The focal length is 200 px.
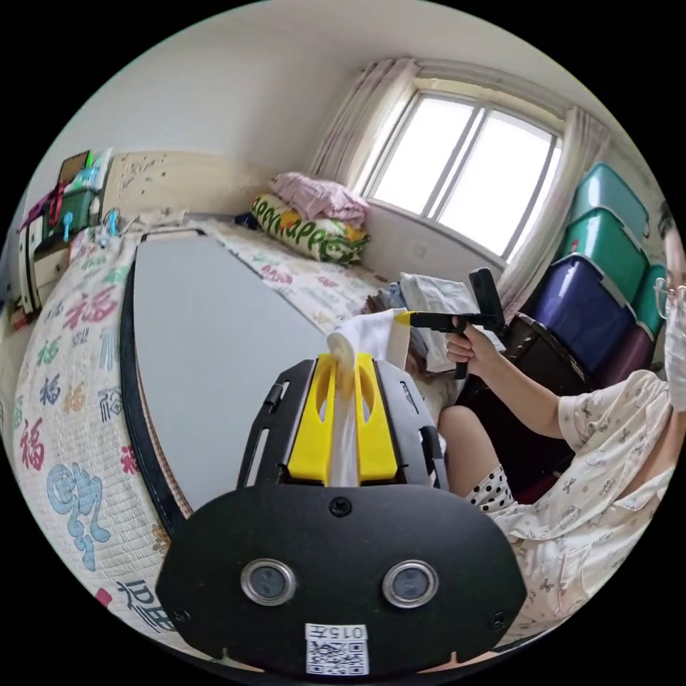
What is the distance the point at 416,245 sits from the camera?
132.4 centimetres

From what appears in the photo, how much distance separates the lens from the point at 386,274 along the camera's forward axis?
152.8cm

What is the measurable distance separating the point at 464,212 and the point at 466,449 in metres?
1.678

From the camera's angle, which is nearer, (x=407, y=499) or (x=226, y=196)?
(x=407, y=499)

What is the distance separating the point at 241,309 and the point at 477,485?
2.531 ft

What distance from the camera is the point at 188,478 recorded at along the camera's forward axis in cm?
18.5

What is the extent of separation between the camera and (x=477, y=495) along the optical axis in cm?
34.3

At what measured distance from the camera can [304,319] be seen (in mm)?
586

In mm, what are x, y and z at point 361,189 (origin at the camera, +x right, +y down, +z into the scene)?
(161, -1514, 1534)

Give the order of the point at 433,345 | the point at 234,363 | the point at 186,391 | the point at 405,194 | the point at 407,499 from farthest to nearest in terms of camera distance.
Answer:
the point at 405,194 > the point at 433,345 > the point at 234,363 > the point at 186,391 > the point at 407,499

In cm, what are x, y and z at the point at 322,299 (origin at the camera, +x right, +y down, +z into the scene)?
(-8.5, -20.1, 78.0)

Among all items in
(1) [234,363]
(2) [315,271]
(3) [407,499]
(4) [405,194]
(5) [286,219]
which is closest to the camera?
(3) [407,499]

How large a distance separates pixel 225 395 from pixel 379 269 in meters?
1.531

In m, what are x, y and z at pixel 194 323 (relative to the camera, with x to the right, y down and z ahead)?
(-0.356, -0.064, 0.397)

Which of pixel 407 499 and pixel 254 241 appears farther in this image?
pixel 254 241

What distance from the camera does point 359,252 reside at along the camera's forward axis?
1.594 m

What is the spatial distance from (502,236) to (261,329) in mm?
1721

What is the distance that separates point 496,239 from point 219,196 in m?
2.338

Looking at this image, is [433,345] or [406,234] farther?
[406,234]

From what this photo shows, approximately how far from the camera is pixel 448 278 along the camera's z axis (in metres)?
1.257

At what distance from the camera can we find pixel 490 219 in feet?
3.571

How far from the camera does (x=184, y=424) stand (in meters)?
0.234

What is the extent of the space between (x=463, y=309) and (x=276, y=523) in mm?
818
